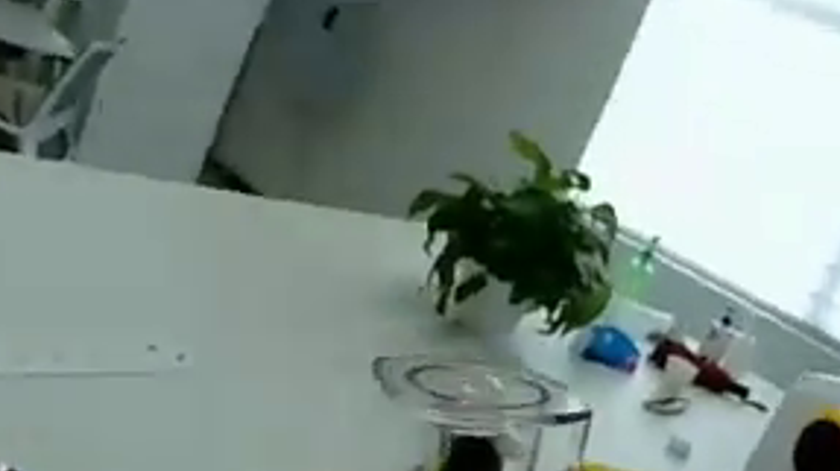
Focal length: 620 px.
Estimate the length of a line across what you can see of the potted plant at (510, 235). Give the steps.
Real size: about 33.7 cm
Opposite edges: (472, 177), (570, 329)
Apparent size = sqrt((570 - 472)^2 + (329 - 177)^2) = 181 px
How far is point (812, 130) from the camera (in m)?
2.145
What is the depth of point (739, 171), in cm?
230.9
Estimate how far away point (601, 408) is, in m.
1.011
